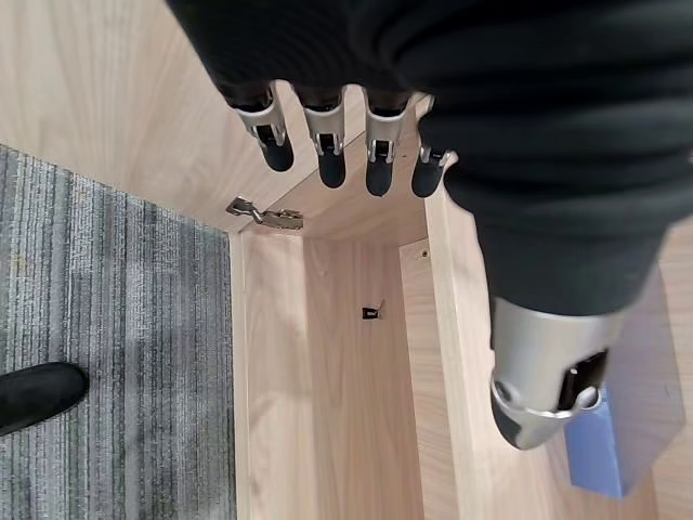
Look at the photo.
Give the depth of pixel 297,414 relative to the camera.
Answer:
about 551 mm
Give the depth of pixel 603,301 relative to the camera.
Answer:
about 67 mm
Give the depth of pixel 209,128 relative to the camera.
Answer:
about 333 mm
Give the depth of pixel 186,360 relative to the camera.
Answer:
about 533 mm
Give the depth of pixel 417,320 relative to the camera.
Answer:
about 704 mm
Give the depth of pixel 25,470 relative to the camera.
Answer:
about 410 mm
